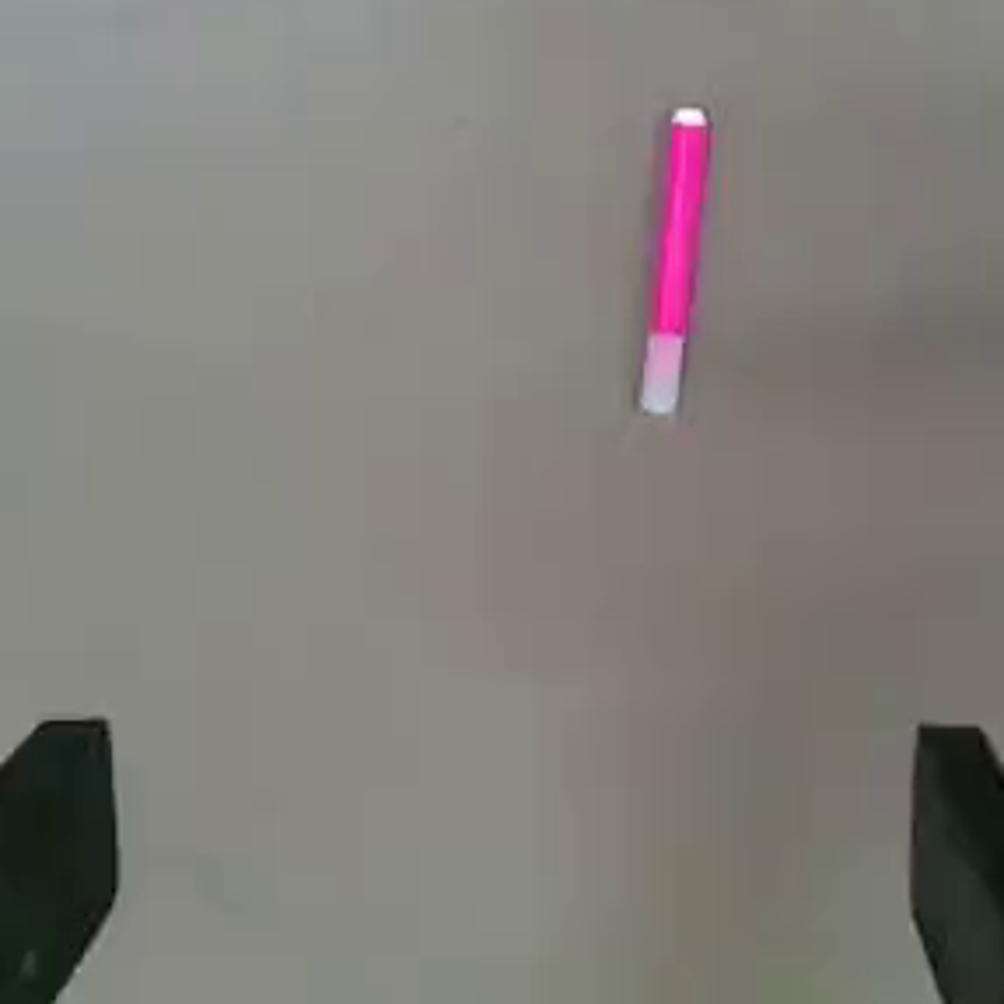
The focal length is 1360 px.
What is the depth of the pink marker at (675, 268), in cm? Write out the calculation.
Actual size ≈ 13.1 cm
Endpoints: (659, 415), (693, 109)
Size in pixels = sqrt((693 - 659)^2 + (415 - 109)^2) = 308 px
Depth = focal length * actual size / size in pixels = 1360 * 13.1 / 308 = 57.8 cm
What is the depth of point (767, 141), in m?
0.579
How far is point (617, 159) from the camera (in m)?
0.580
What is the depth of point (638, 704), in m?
0.631
